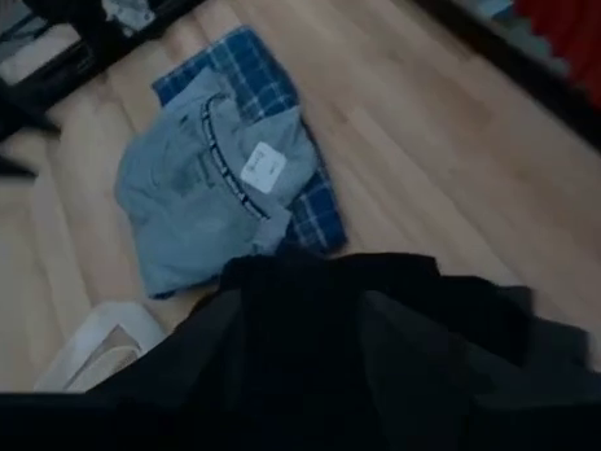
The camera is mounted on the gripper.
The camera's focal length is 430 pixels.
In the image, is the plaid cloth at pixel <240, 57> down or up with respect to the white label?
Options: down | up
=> up
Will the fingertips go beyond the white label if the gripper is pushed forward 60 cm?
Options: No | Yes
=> Yes
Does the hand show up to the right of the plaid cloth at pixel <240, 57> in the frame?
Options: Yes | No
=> Yes
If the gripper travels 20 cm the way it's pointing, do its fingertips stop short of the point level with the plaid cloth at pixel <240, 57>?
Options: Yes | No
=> Yes
